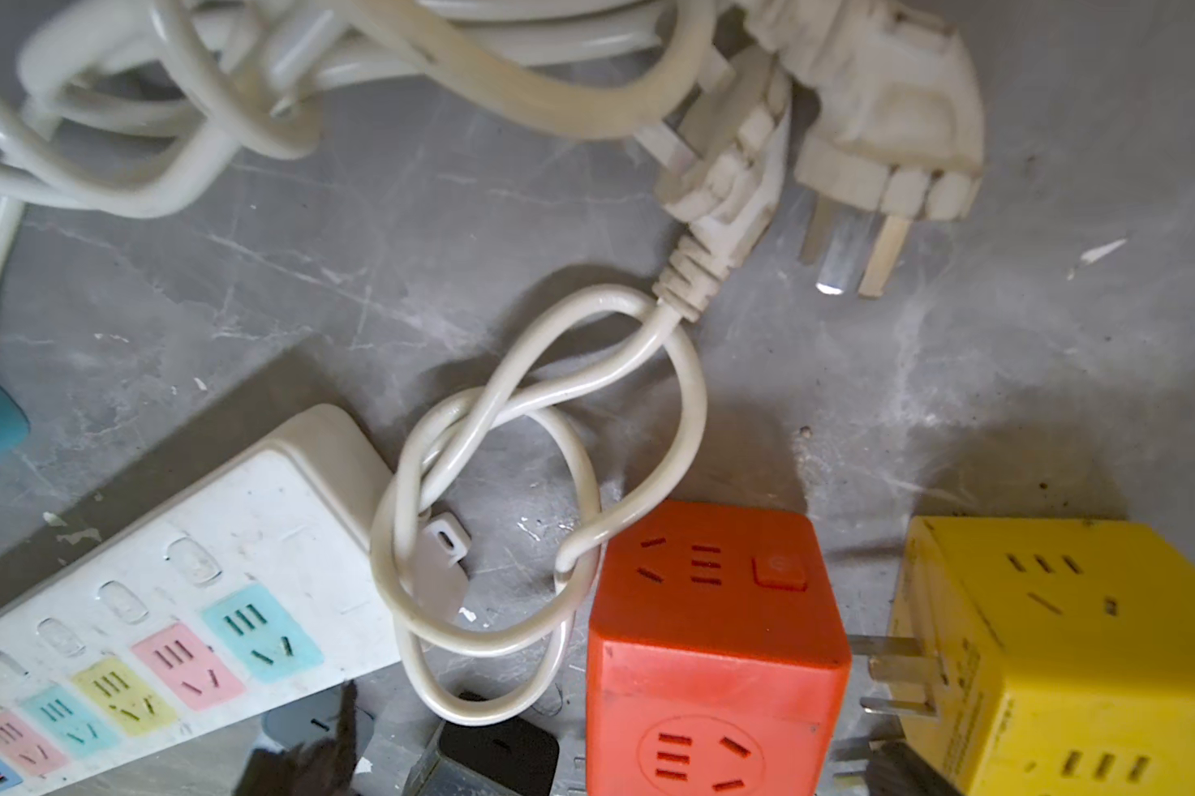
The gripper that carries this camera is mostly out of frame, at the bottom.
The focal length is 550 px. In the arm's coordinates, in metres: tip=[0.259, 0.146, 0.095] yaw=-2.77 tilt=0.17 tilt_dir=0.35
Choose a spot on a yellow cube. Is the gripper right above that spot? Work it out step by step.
Yellow cube: at (1118, 694)
Where the gripper would land: (625, 611)
Error right in the picture ≈ 0.100 m
Error up in the picture ≈ 0.001 m
Picture right, in the arm's axes = (cos(yaw), sin(yaw)) = (cos(-2.77), sin(-2.77)) = (-0.932, -0.363)
Picture up, in the arm's axes = (-sin(yaw), cos(yaw)) = (0.363, -0.932)
Move = error right * picture right + error up * picture up = 0.100 * (-0.932, -0.363) + 0.001 * (0.363, -0.932) = (-0.093, -0.037) m
New position = tip + move = (0.259, 0.146) + (-0.093, -0.037) = (0.166, 0.109) m
Distance to move = sqrt((-0.093)^2 + (-0.037)^2) = 0.100 m
Lined up (within 0.02 m)? 0.100 >= 0.02, so no
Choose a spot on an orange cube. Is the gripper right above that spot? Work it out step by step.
Orange cube: at (713, 669)
Where the gripper would land: (625, 611)
Error right in the picture ≈ 0.021 m
Error up in the picture ≈ -0.006 m
Picture right, in the arm's axes = (cos(yaw), sin(yaw)) = (cos(-2.77), sin(-2.77)) = (-0.932, -0.363)
Picture up, in the arm's axes = (-sin(yaw), cos(yaw)) = (0.363, -0.932)
Move = error right * picture right + error up * picture up = 0.021 * (-0.932, -0.363) + (-0.006) * (0.363, -0.932) = (-0.022, -0.002) m
New position = tip + move = (0.259, 0.146) + (-0.022, -0.002) = (0.237, 0.144) m
Distance to move = sqrt((-0.022)^2 + (-0.002)^2) = 0.022 m
Lined up (within 0.02 m)? 0.022 >= 0.02, so no
